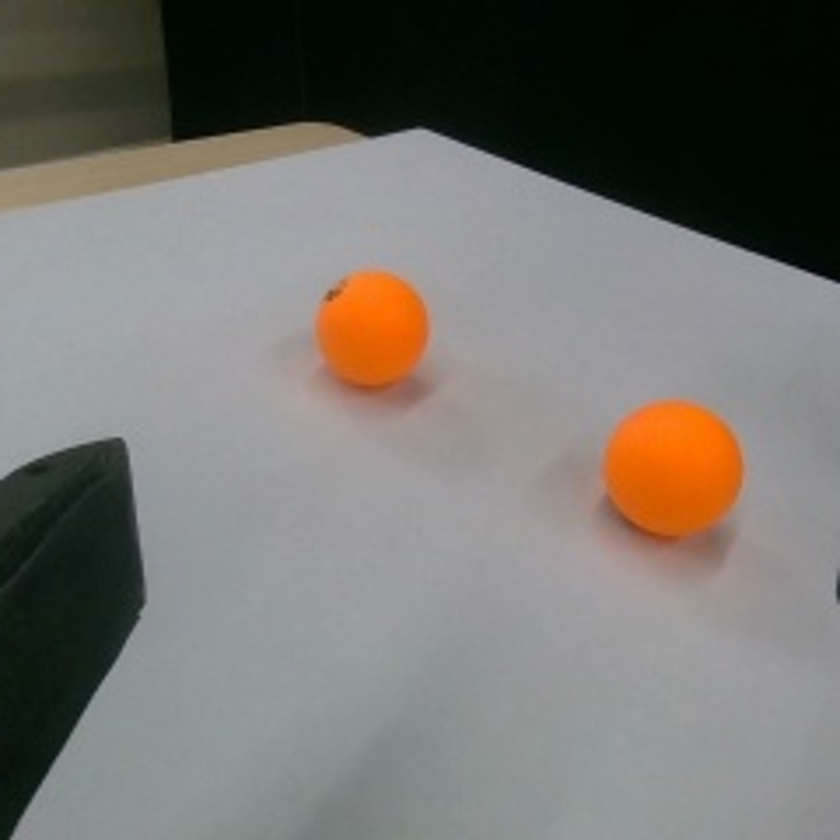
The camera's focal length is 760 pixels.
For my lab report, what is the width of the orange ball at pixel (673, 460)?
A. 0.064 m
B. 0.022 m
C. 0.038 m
C
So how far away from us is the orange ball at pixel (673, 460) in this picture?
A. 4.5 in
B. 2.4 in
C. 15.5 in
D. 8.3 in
D
